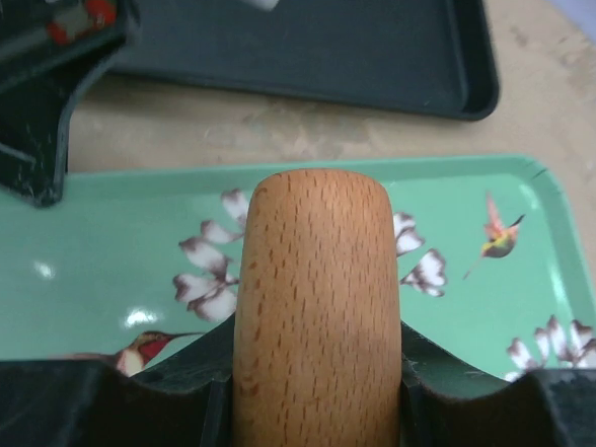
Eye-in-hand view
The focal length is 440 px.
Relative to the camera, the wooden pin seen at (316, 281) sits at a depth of 8 centimeters.
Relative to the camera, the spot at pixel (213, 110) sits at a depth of 28 centimeters.
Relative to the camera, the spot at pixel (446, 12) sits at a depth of 37 centimeters.
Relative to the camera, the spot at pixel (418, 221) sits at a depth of 30 centimeters.
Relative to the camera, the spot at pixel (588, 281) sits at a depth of 33 centimeters.
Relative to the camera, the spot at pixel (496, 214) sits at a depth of 33 centimeters.
